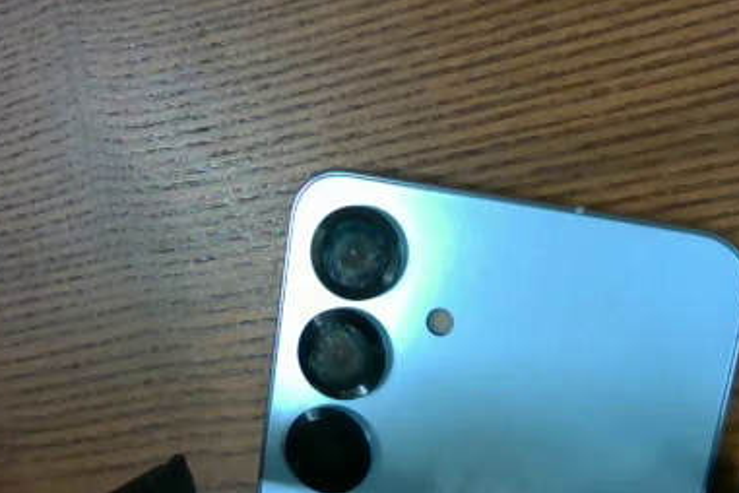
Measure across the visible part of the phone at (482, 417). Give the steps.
True size ≈ 6.9 cm
Opposite edges: (272, 391), (717, 447)
Size in pixels = √((717 − 272)² + (447 − 391)²) = 449 px
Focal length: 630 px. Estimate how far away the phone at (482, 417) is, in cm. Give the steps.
Distance from the camera = focal length × true size / size in pixels = 630 × 6.9 / 449 = 9.7 cm
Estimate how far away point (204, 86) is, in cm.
11.0
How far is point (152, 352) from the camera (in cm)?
11.6
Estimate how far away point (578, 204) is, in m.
0.099
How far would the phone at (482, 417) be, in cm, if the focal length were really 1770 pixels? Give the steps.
Distance from the camera = focal length × true size / size in pixels = 1770 × 6.9 / 449 = 27.2 cm
